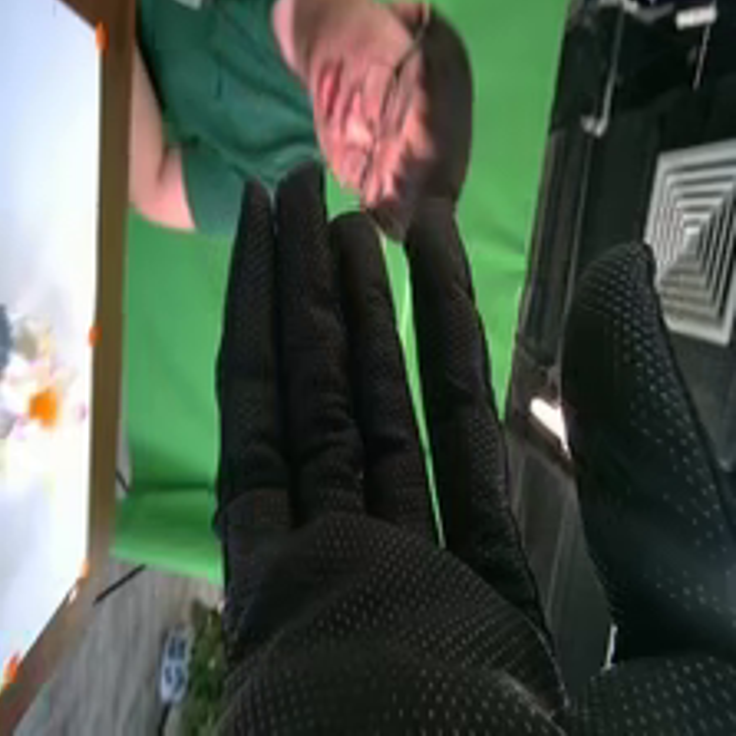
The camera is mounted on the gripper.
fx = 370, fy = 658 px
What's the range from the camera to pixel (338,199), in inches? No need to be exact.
51
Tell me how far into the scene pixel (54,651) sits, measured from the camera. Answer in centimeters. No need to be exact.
34
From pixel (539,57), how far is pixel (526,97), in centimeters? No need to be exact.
9
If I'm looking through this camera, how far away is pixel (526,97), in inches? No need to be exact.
52
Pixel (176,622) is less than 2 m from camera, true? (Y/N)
N
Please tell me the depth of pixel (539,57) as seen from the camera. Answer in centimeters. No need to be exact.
131
